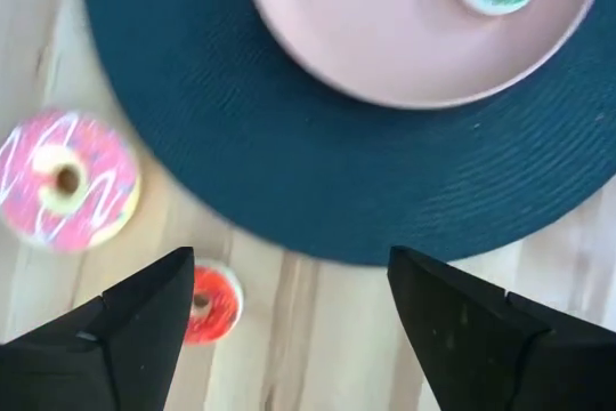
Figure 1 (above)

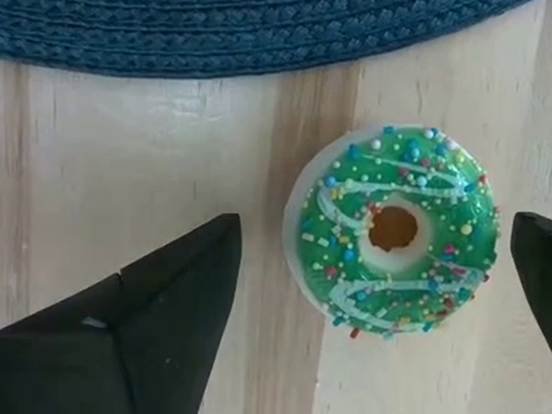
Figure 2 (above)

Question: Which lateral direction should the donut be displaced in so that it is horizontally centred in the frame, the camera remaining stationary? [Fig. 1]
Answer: Right.

